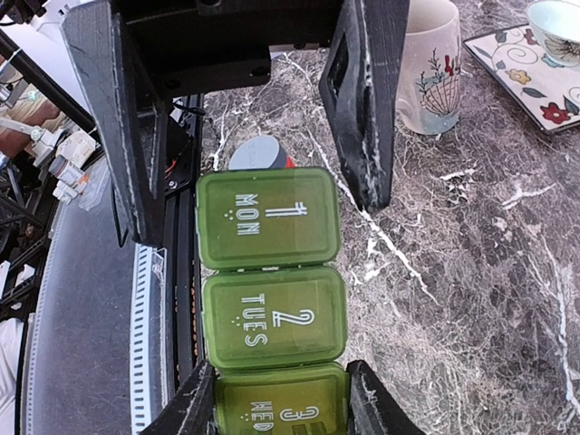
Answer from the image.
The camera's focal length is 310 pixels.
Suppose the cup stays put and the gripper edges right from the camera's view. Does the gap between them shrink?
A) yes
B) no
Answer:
A
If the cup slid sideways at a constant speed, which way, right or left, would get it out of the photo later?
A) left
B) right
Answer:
A
